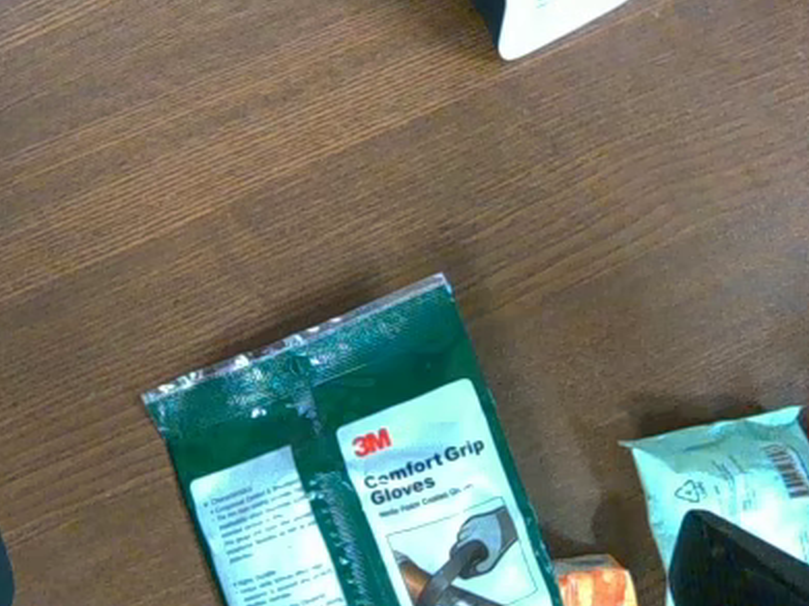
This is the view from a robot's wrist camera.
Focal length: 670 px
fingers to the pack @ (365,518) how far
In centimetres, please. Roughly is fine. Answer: 18cm
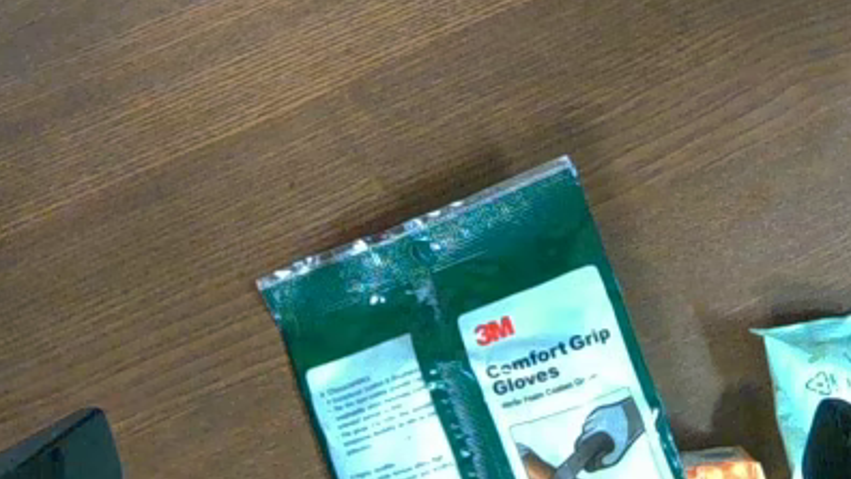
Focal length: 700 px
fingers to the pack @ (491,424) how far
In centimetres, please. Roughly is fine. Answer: 19cm
